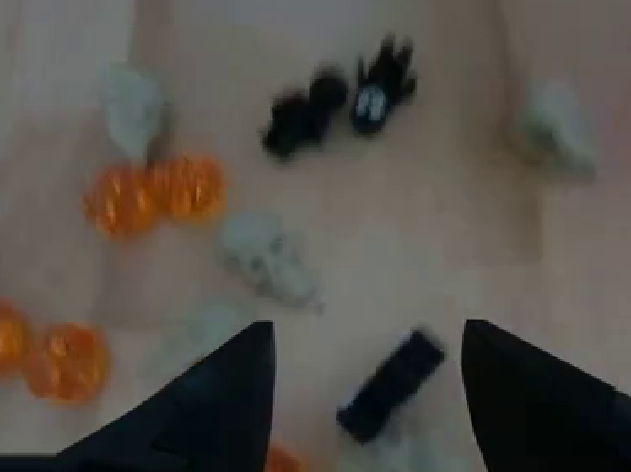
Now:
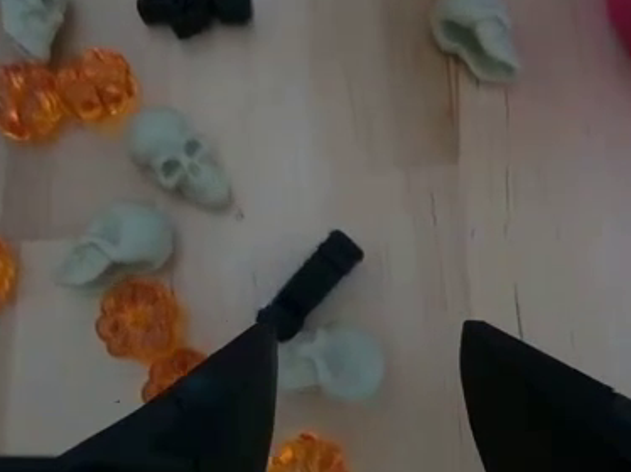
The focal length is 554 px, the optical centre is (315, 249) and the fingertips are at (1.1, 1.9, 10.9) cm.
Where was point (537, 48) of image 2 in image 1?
[617, 148]
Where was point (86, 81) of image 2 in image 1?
[179, 184]
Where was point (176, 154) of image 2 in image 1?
[261, 253]
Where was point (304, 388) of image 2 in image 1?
out of view
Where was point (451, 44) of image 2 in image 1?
[530, 149]
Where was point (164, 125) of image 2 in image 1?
[252, 227]
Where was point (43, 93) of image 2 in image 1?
[139, 195]
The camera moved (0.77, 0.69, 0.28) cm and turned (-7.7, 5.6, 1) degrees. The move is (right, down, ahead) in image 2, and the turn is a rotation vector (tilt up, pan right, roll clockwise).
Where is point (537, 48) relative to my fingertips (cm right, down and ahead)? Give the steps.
Same point in image 1: (617, 148)
Lens distortion: small, but the point shifts too little to triangulate reliably
Estimated depth ≈ 17.9 cm
Right of the camera = (x - centre x) · depth / focal length = (537 - 315) · 17.9 / 554 = 7.2 cm
Down from the camera = (y - centre y) · depth / focal length = (48 - 249) · 17.9 / 554 = -6.5 cm
From the fingertips = (right, down, depth) - fingertips = (7.2, -6.5, 17.9) - (1.1, 1.9, 10.9) = (6.1, -8.4, 7.0) cm
Is that point where the fingertips would close? no
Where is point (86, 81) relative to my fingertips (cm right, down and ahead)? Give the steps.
Same point in image 1: (179, 184)
Lens distortion: small
Corrected for the turn = (179, 184) rotated by (7.7, -5.6, -1) degrees = (114, 107)
Disparity in x = 114 - 86 = 28 px
Pixels from centre = 114 - 315 = -201 px
Depth = (focal length · move right - pixels from centre · move ahead) / disparity = (554 · 0.77 - (-201) · 0.28) / 28 = (426.58 - (-56.28)) / 28 = 482.86 / 28 = 17.2 cm
Right of the camera = (x - centre x) · depth / focal length = (86 - 315) · 17.2 / 554 = -7.1 cm
Down from the camera = (y - centre y) · depth / focal length = (81 - 249) · 17.2 / 554 = -5.2 cm
From the fingertips = (right, down, depth) - fingertips = (-7.1, -5.2, 17.2) - (1.1, 1.9, 10.9) = (-8.2, -7.1, 6.3) cm
Is that point where the fingertips would close? no
